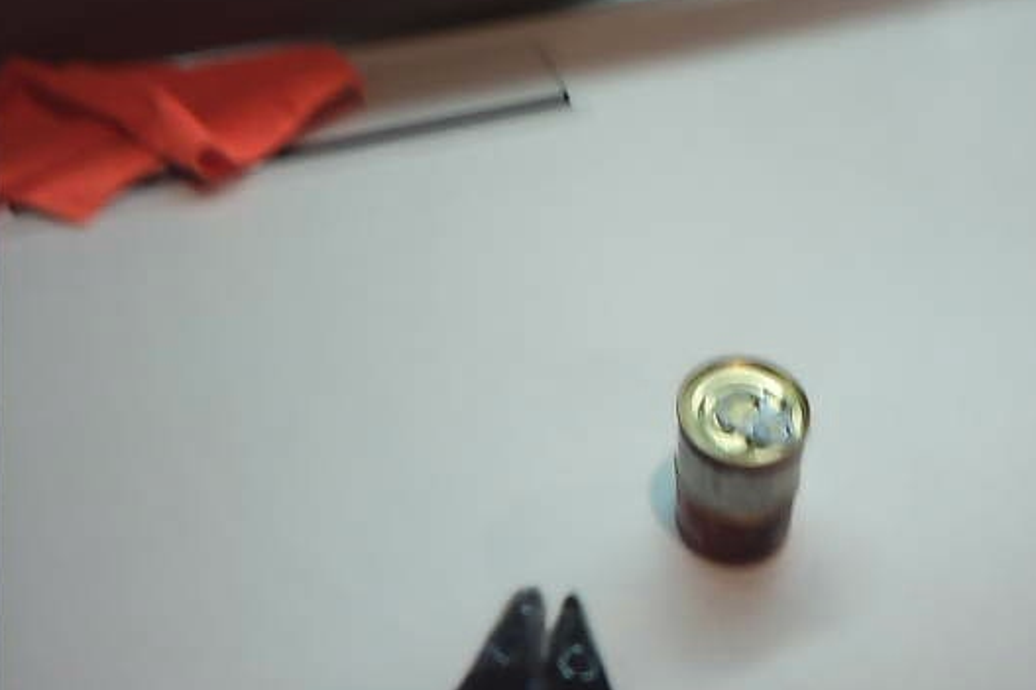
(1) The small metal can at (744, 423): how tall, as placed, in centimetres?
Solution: 7.3 cm.
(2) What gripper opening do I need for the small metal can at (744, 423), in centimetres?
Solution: 4.8 cm.
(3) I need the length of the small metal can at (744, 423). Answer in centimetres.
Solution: 8.5 cm.
